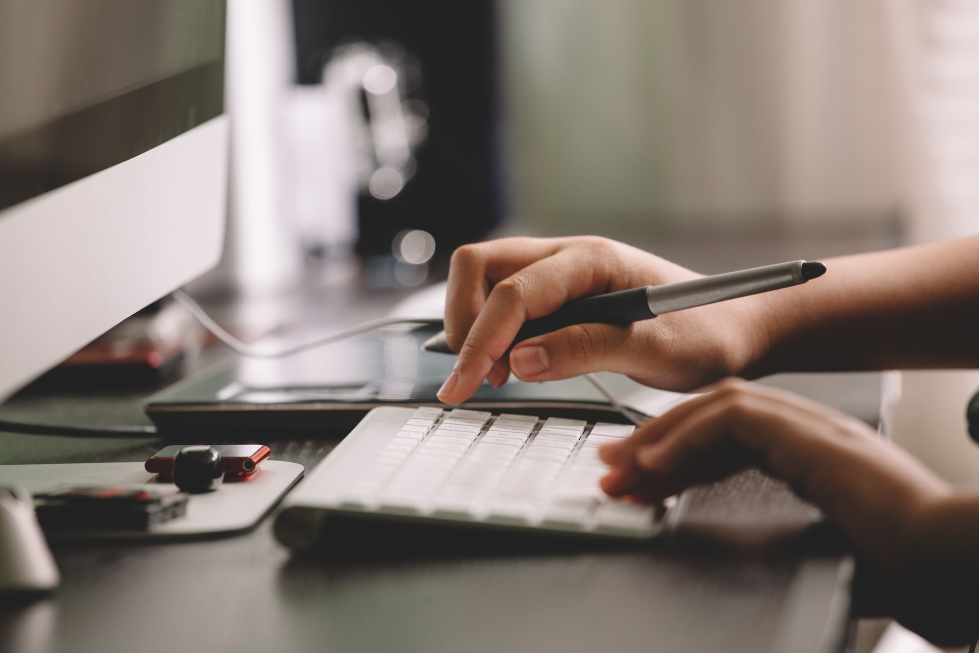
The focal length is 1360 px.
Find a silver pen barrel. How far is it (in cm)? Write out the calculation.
Pixel: (722, 286)
Endpoints: (648, 302), (824, 268)
Size in pixels = √((824 − 648)² + (302 − 268)²) = 179 px
True size ≈ 6.7 cm
Distance from the camera = focal length × true size ÷ size in pixels = 1360 × 6.7 ÷ 179 = 50.9 cm
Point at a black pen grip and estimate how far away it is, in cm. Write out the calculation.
Pixel: (591, 312)
Endpoints: (517, 332), (646, 301)
Size in pixels = √((646 − 517)² + (332 − 301)²) = 133 px
True size ≈ 5.3 cm
Distance from the camera = focal length × true size ÷ size in pixels = 1360 × 5.3 ÷ 133 = 54.2 cm
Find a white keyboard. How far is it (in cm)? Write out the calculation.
Pixel: (470, 474)
Endpoints: (314, 471), (655, 512)
Size in pixels = √((655 − 314)² + (512 − 471)²) = 343 px
True size ≈ 11.3 cm
Distance from the camera = focal length × true size ÷ size in pixels = 1360 × 11.3 ÷ 343 = 44.8 cm
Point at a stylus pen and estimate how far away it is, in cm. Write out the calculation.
Pixel: (660, 299)
Endpoints: (422, 346), (824, 266)
Size in pixels = √((824 − 422)² + (346 − 266)²) = 410 px
True size ≈ 15.7 cm
Distance from the camera = focal length × true size ÷ size in pixels = 1360 × 15.7 ÷ 410 = 52.1 cm
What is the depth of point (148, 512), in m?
0.445
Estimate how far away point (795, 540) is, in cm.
42.9
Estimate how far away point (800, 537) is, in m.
0.430
